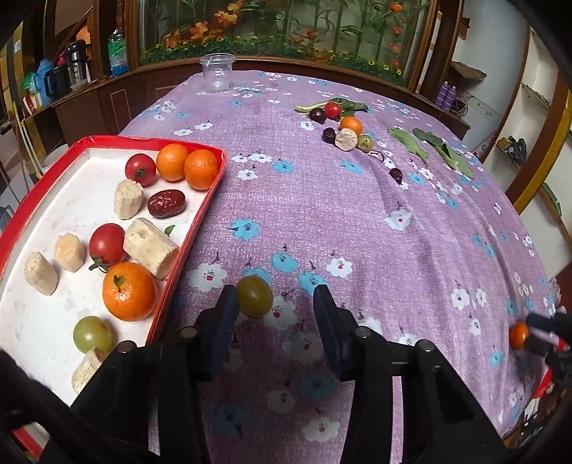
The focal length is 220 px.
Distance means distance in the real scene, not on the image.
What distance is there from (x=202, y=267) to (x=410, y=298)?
0.16m

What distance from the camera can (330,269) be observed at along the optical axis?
6.36 inches

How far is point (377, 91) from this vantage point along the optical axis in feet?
3.56

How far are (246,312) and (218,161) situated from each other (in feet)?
0.44

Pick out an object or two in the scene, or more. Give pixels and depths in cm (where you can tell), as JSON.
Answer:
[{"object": "yellow-green fruit", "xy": [254, 296], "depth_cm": 12.4}, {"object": "clear plastic cup", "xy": [216, 72]}, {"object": "red tray", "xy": [200, 210], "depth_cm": 14.3}]

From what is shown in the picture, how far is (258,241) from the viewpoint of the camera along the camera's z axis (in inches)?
6.71

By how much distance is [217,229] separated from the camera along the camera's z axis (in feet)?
0.56

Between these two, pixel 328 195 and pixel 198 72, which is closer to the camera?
pixel 328 195

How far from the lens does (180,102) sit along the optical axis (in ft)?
1.13

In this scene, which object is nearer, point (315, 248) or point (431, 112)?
point (315, 248)

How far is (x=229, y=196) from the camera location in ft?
0.64

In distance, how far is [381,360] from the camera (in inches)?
2.36

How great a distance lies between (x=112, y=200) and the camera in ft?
0.54

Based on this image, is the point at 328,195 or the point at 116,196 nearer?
the point at 116,196

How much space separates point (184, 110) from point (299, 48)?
1.11m

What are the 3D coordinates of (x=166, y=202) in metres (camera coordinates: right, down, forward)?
(-0.084, -0.024, 0.155)

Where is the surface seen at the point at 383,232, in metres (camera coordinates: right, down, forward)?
(0.102, -0.001, 0.191)

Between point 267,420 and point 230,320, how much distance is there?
0.07 meters
